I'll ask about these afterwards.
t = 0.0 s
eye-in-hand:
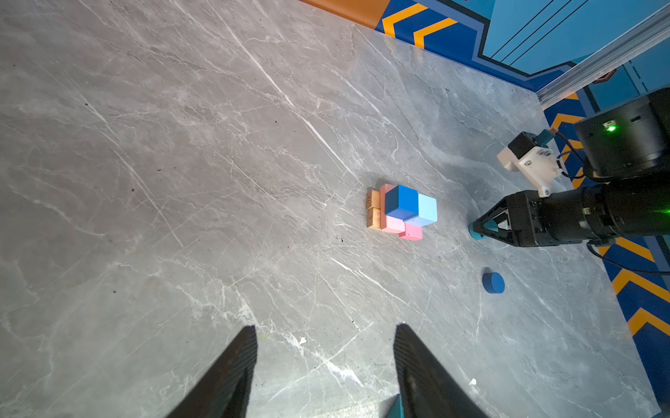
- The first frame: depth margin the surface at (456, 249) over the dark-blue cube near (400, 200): 9 cm.
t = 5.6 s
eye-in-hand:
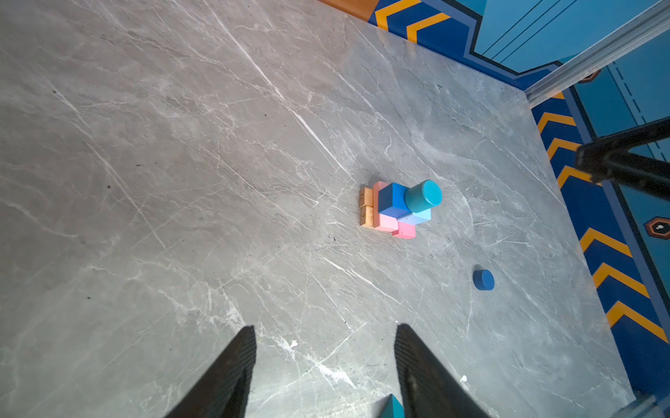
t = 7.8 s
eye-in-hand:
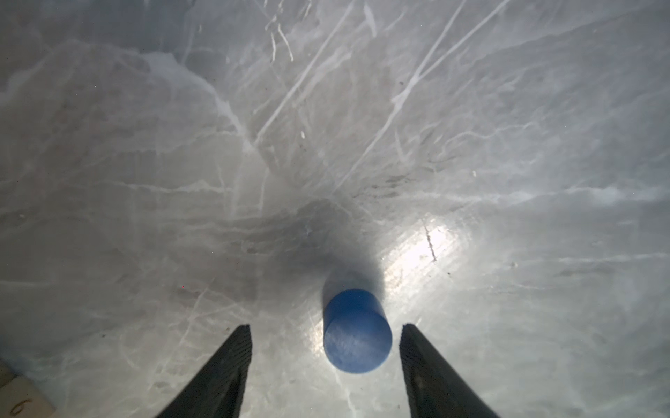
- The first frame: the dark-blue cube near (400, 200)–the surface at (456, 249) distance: 17 cm.
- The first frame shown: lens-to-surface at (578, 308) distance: 45 cm.
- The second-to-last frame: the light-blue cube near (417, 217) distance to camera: 29 cm.
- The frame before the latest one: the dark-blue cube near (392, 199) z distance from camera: 28 cm.
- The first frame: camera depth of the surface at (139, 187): 24 cm.
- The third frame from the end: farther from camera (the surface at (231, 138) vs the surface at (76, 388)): The surface at (231, 138).
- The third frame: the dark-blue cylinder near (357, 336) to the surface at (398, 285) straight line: 3 cm.
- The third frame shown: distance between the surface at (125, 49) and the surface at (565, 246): 21 cm.
